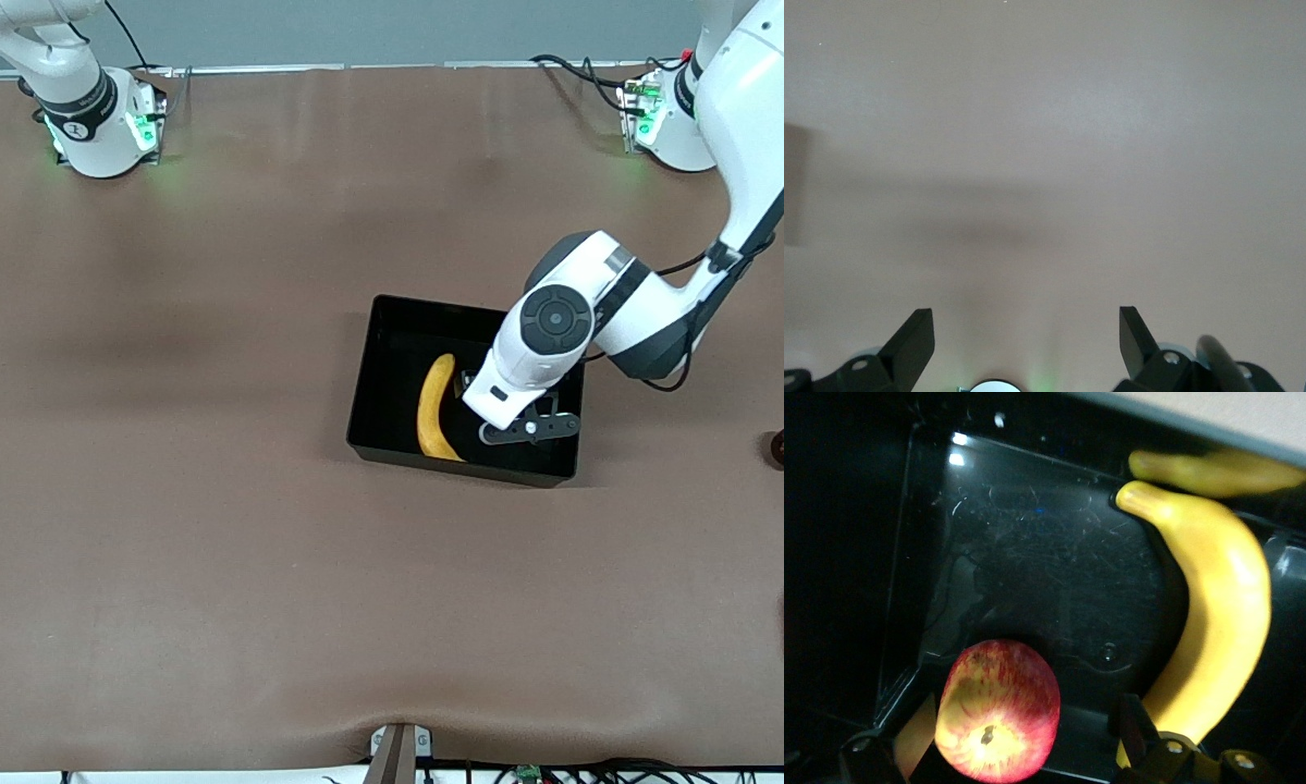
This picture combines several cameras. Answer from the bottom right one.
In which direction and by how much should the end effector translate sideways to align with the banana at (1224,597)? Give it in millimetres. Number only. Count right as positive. 102
